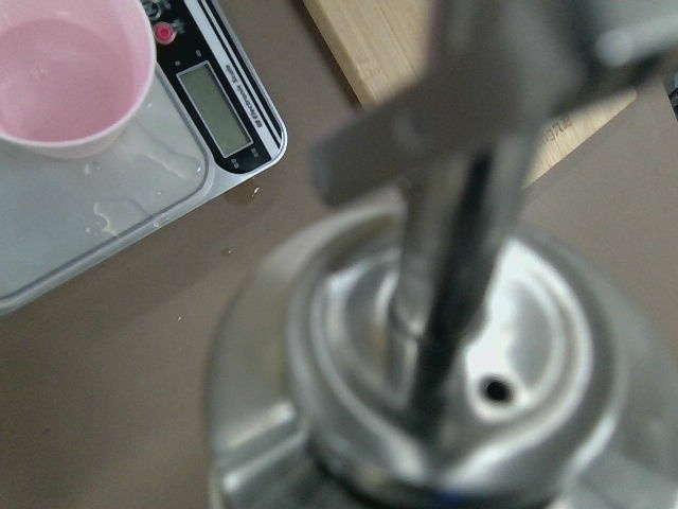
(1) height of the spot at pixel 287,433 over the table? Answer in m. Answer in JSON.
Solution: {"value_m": 0.224}
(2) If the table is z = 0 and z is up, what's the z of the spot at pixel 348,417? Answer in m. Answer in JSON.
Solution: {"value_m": 0.232}
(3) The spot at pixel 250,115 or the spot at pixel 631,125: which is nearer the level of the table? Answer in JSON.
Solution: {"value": "spot at pixel 631,125"}
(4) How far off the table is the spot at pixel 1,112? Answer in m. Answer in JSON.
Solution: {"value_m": 0.046}
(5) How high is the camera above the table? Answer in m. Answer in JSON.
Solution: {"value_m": 0.326}
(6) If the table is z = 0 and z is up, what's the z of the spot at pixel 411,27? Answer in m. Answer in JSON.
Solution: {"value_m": 0.016}
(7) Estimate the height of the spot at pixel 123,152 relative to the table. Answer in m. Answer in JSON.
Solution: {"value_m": 0.039}
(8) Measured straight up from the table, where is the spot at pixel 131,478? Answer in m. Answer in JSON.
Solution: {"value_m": 0.000}
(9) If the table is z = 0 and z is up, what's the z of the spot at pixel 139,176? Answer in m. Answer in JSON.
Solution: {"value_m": 0.038}
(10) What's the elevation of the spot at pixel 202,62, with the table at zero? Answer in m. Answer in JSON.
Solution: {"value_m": 0.022}
